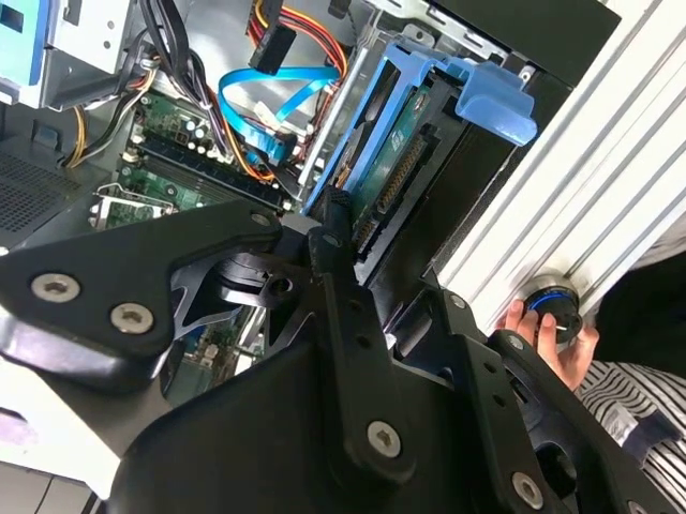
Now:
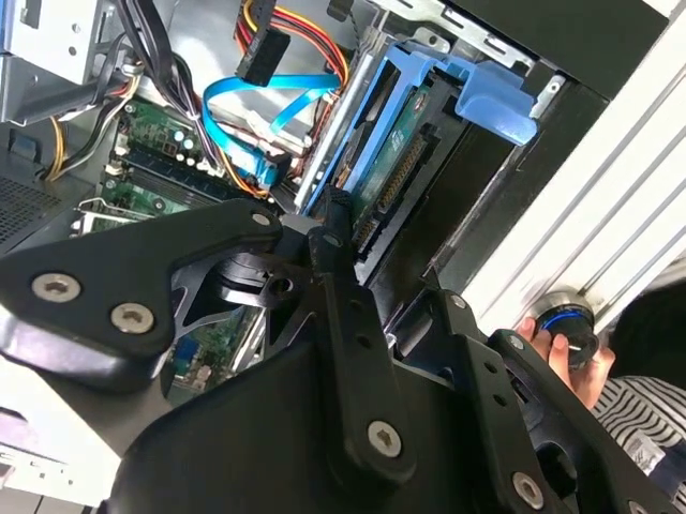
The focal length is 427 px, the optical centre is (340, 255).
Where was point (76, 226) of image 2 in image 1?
[95, 210]
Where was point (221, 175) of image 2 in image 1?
[229, 161]
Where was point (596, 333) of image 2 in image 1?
[581, 314]
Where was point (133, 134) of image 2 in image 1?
[148, 124]
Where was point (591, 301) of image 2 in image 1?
[576, 284]
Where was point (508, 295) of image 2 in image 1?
[498, 278]
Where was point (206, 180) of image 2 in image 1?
[215, 167]
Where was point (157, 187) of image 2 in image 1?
[169, 174]
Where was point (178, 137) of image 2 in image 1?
[190, 127]
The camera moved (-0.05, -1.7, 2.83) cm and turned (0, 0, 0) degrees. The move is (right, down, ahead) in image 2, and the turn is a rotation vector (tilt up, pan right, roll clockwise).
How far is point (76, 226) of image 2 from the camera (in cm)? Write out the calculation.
Same point in image 1: (95, 210)
Lens distortion: small
With the camera's turn undone = (95, 210) rotated by (0, 0, 0) degrees = (95, 210)
Shift in x = 95 − 76 = 19 px
Pixels from centre = 95 − 340 = -245 px
Depth = (focal length × move right − pixels from centre × move ahead) ÷ shift = (427 × (-0.05) − (-245) × 2.83) ÷ 19 = (-21.35 − (-693.35)) ÷ 19 = 672 ÷ 19 = 35.4 cm
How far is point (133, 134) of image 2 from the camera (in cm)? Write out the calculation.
Same point in image 1: (148, 124)
Lens distortion: small
With the camera's turn undone = (148, 124) rotated by (0, 0, 0) degrees = (148, 124)
Shift in x = 148 − 133 = 15 px
Pixels from centre = 148 − 340 = -192 px
Depth = (focal length × move right − pixels from centre × move ahead) ÷ shift = (427 × (-0.05) − (-192) × 2.83) ÷ 15 = (-21.35 − (-543.36)) ÷ 15 = 522.01 ÷ 15 = 34.8 cm
